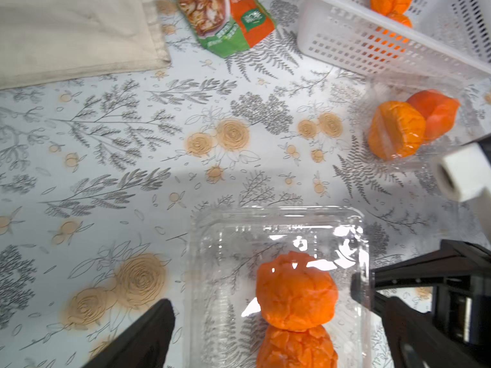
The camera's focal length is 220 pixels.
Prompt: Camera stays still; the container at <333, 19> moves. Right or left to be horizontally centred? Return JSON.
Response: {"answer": "left"}

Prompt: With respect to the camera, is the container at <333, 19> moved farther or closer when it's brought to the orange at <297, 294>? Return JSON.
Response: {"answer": "closer"}

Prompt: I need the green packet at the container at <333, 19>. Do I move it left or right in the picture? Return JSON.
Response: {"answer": "right"}

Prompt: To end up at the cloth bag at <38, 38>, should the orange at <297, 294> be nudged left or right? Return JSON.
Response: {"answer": "left"}

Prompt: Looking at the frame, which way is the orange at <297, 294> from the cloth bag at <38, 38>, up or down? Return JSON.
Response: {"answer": "down"}

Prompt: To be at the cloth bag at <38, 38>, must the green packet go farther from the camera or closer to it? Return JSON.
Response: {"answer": "closer"}

